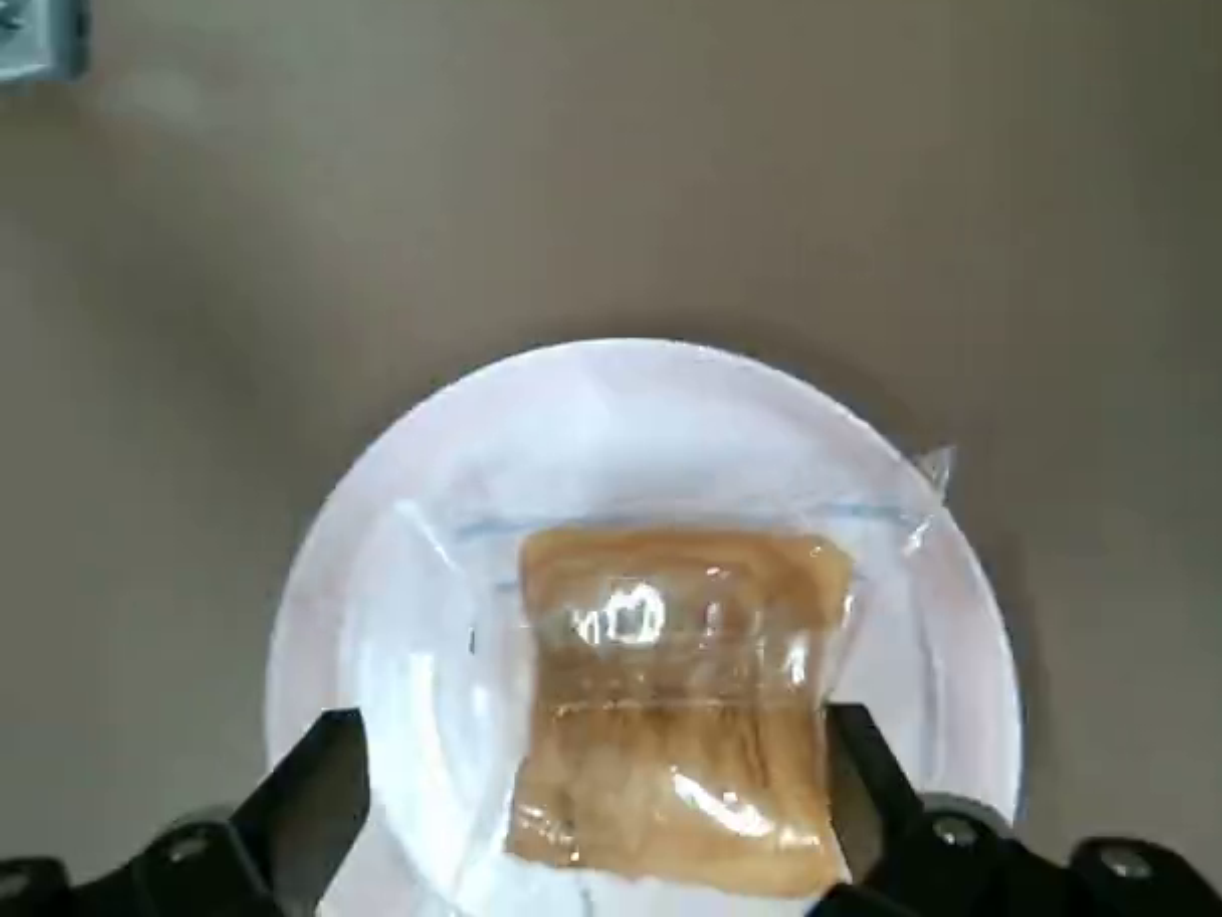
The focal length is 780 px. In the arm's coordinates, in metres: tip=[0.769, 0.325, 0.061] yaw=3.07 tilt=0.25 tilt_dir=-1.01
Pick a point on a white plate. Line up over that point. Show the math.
White plate: at (382, 533)
Where the gripper would land: (620, 688)
Error right in the image ≈ -0.073 m
Error up in the image ≈ 0.034 m
Image right, in the arm's axes = (cos(yaw), sin(yaw)) = (cos(3.07), sin(3.07)) = (-0.997, 0.072)
Image up, in the arm's axes = (-sin(yaw), cos(yaw)) = (-0.072, -0.997)
Move = error right · image right + error up · image up = -0.073 · (-0.997, 0.072) + 0.034 · (-0.072, -0.997) = (0.070, -0.039) m
Goal = tip + move = (0.769, 0.325) + (0.070, -0.039) = (0.839, 0.286) m
Length of the move = √(0.070² + (-0.039)²) = 0.080 m
Lined up already (within 0.02 m)? 0.080 ≥ 0.02, so no
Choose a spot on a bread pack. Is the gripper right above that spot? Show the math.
Bread pack: at (674, 706)
Where the gripper would land: (620, 688)
Error right in the image ≈ 0.012 m
Error up in the image ≈ -0.003 m
Image right, in the arm's axes = (cos(yaw), sin(yaw)) = (cos(3.07), sin(3.07)) = (-0.997, 0.072)
Image up, in the arm's axes = (-sin(yaw), cos(yaw)) = (-0.072, -0.997)
Move = error right · image right + error up · image up = 0.012 · (-0.997, 0.072) + (-0.003) · (-0.072, -0.997) = (-0.012, 0.004) m
Goal = tip + move = (0.769, 0.325) + (-0.012, 0.004) = (0.757, 0.329) m
Length of the move = √((-0.012)² + 0.004²) = 0.013 m
Lined up (within 0.02 m)? 0.013 < 0.02, so yes
